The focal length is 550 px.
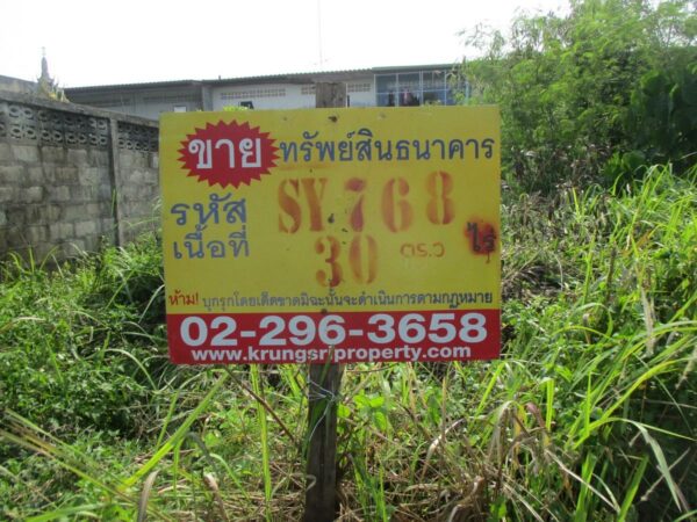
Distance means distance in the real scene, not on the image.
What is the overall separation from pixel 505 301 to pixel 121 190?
177 inches

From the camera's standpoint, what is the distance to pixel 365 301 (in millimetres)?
1676

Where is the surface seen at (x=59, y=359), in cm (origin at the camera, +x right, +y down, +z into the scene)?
(-141, 48, 270)

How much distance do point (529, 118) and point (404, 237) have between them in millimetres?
4442

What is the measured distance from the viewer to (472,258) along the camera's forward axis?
1665 millimetres

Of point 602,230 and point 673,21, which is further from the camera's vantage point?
point 673,21

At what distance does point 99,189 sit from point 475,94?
4.39 m

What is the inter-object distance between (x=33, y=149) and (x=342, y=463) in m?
4.27

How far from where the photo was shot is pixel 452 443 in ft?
6.04

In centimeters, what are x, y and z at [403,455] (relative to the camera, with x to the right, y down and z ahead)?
(19, 68, 193)

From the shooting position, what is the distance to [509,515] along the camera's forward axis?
5.54 ft

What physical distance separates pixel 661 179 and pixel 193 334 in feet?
9.56

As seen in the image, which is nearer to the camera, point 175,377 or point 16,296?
point 175,377

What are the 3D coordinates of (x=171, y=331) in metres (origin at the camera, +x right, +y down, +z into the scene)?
(-0.55, 0.22, 1.71)

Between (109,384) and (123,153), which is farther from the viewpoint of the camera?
(123,153)

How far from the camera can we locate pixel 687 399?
68.3 inches

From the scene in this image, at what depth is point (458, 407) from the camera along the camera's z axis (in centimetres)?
199

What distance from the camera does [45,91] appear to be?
26.2ft

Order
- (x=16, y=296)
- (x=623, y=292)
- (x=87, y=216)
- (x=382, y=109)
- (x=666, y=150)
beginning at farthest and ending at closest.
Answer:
(x=87, y=216) > (x=666, y=150) > (x=16, y=296) > (x=623, y=292) > (x=382, y=109)

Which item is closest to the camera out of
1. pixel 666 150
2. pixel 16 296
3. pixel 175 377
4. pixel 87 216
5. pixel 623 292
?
pixel 623 292

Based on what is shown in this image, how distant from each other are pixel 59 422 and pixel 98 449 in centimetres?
41

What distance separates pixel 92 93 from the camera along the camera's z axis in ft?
66.8

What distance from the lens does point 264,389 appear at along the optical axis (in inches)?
90.7
